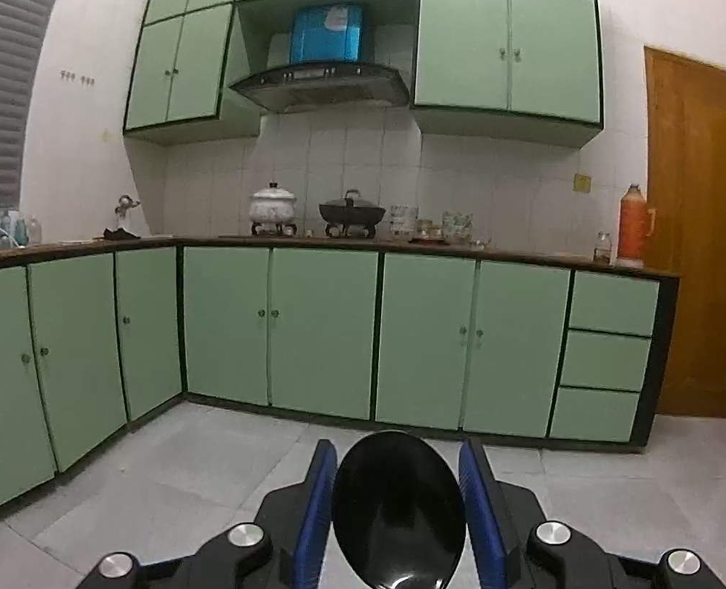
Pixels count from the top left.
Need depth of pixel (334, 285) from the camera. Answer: Depth: 1.77 m.
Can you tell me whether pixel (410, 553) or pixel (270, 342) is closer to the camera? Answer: Pixel (410, 553) is closer.
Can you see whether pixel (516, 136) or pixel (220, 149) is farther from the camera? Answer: The more distant is pixel (220, 149).
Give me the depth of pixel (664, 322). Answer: Looks like 1.45 m.
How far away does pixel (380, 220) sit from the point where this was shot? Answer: Close to 2.00 m.
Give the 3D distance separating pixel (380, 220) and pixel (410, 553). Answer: I'd say 1.94 m.
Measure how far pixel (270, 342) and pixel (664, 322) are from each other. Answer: Looks like 1.64 m.
